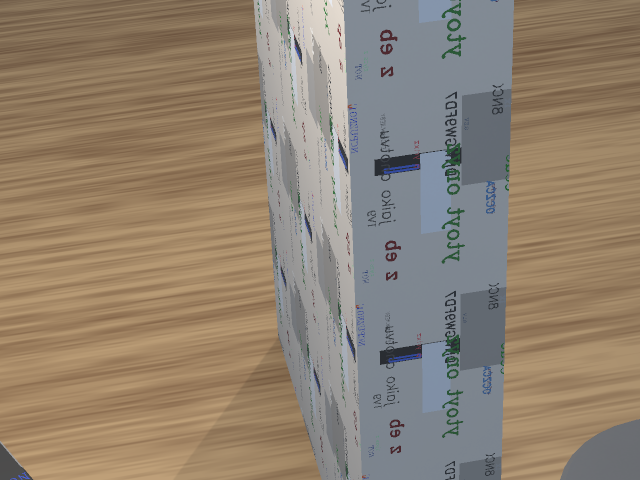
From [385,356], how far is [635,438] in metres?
0.091

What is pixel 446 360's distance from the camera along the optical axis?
1.855ft

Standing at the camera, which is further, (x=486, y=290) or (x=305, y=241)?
(x=305, y=241)

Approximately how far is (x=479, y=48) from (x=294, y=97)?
13.0cm

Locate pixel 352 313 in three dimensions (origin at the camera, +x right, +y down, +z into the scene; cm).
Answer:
(1.1, 2.5, 55.2)

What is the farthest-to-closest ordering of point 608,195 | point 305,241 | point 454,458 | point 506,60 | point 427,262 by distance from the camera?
point 608,195
point 305,241
point 454,458
point 427,262
point 506,60

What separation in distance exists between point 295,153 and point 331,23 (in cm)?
13.3

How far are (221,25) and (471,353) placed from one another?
570 mm

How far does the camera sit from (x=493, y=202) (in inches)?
20.94

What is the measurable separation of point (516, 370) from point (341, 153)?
0.274m

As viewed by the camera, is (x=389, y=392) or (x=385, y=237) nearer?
(x=385, y=237)

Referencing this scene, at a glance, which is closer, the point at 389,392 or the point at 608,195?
the point at 389,392

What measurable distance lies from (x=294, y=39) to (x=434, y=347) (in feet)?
0.415

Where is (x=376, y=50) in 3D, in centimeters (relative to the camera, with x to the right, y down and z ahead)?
(1.7, -5.8, 49.2)

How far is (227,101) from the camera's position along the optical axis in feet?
3.285

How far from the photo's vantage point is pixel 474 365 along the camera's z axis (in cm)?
56.9

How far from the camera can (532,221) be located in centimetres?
87.4

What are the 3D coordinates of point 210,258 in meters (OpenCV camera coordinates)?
(-0.059, 0.010, 0.858)

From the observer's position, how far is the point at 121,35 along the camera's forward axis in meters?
1.085

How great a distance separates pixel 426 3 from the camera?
1.595ft

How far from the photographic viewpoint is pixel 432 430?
582mm

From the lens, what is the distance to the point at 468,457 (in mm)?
593

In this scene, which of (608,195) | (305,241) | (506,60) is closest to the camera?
(506,60)
